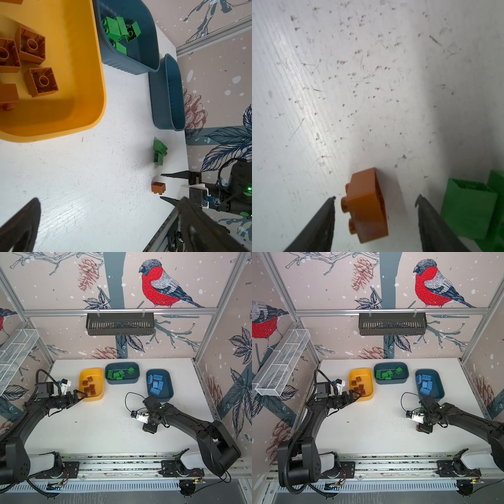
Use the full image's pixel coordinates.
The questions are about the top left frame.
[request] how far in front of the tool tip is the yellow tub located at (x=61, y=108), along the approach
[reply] 156 mm.
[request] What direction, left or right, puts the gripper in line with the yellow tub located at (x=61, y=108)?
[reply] Left.
